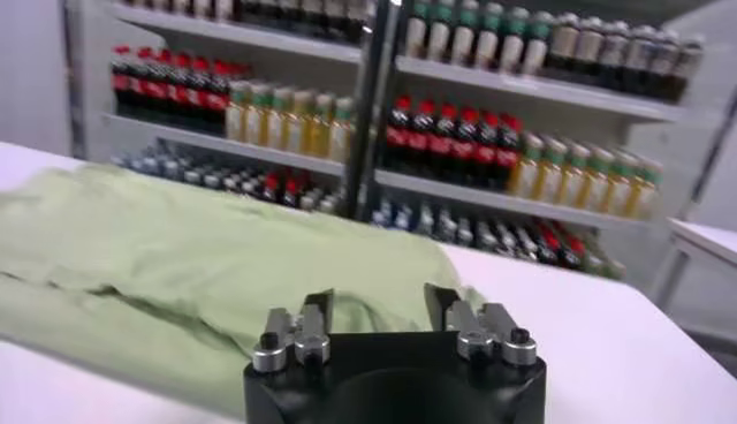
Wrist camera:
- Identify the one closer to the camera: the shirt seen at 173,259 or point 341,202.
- the shirt seen at 173,259
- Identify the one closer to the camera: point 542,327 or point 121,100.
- point 542,327
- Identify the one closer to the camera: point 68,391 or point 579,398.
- point 68,391
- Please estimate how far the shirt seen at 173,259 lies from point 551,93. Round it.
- 1.12 metres
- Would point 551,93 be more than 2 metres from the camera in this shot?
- nope
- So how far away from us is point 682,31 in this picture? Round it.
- 1.28 metres
